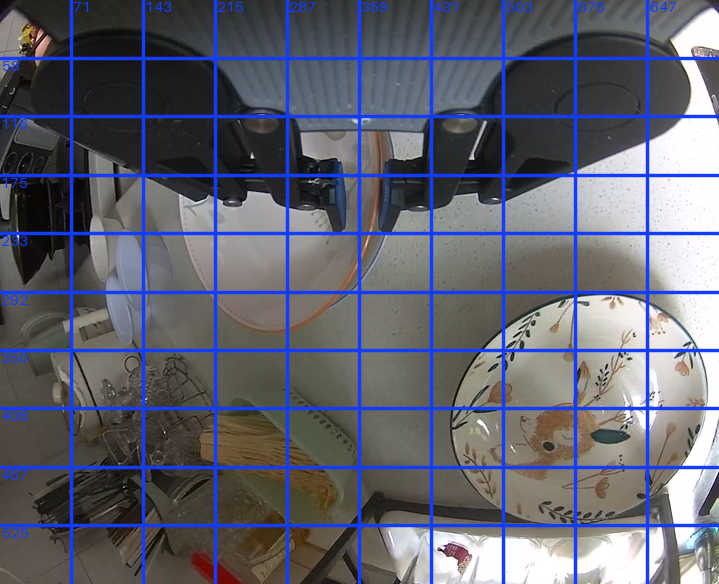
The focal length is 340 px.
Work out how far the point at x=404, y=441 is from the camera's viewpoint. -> About 0.274 m.
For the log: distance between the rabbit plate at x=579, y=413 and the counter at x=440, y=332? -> About 0.118 m.
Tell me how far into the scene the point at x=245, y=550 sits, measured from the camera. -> About 0.300 m.
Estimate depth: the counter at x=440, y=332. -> About 0.232 m.
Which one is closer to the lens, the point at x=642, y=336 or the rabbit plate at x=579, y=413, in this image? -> The point at x=642, y=336.
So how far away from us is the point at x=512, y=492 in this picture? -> About 0.209 m.
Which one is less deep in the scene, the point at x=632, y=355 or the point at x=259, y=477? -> The point at x=632, y=355.
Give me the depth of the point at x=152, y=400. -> About 0.371 m.
